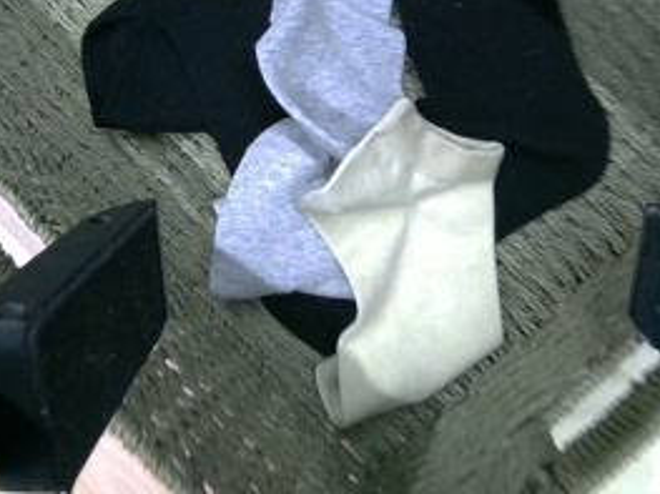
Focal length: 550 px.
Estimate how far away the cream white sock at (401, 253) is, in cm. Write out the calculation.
Actual size ≈ 13.8 cm
Edges: (401, 101), (401, 404)
Apparent size = 404 - 101 = 303 px
Depth = focal length * actual size / apparent size = 550 * 13.8 / 303 = 25.0 cm
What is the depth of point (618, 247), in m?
0.256
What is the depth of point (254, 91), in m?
0.258
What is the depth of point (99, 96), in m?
0.263
